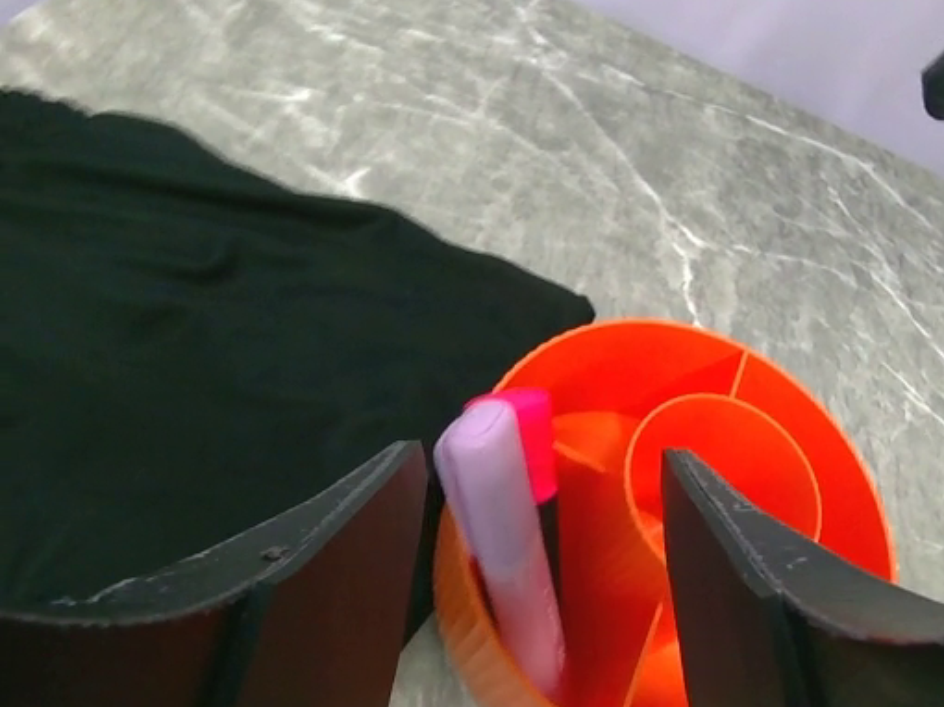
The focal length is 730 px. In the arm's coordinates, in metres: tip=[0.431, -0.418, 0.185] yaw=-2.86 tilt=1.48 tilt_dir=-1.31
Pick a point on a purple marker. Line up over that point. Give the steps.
Purple marker: at (508, 548)
Where the gripper would land: (497, 555)
Offset right in the image ≈ 0.003 m
Offset up in the image ≈ 0.001 m
Image right, in the arm's axes = (cos(yaw), sin(yaw)) = (cos(-2.86), sin(-2.86)) = (-0.961, -0.278)
Image up, in the arm's axes = (-sin(yaw), cos(yaw)) = (0.278, -0.961)
Move = offset right · image right + offset up · image up = 0.003 · (-0.961, -0.278) + 0.001 · (0.278, -0.961) = (-0.003, -0.002) m
Target = tip + move = (0.431, -0.418) + (-0.003, -0.002) = (0.428, -0.420) m
Distance to move = √((-0.003)² + (-0.002)²) = 0.004 m
Lined up to begin with (within 0.02 m)? 0.004 < 0.02, so yes
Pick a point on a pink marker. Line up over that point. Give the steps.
Pink marker: at (530, 437)
Where the gripper would land: (497, 555)
Offset right in the image ≈ 0.007 m
Offset up in the image ≈ 0.033 m
Image right, in the arm's axes = (cos(yaw), sin(yaw)) = (cos(-2.86), sin(-2.86)) = (-0.961, -0.278)
Image up, in the arm's axes = (-sin(yaw), cos(yaw)) = (0.278, -0.961)
Move = offset right · image right + offset up · image up = 0.007 · (-0.961, -0.278) + 0.033 · (0.278, -0.961) = (0.002, -0.034) m
Target = tip + move = (0.431, -0.418) + (0.002, -0.034) = (0.433, -0.452) m
Distance to move = √(0.002² + (-0.034)²) = 0.034 m
Lined up to begin with (within 0.02 m)? 0.034 ≥ 0.02, so no
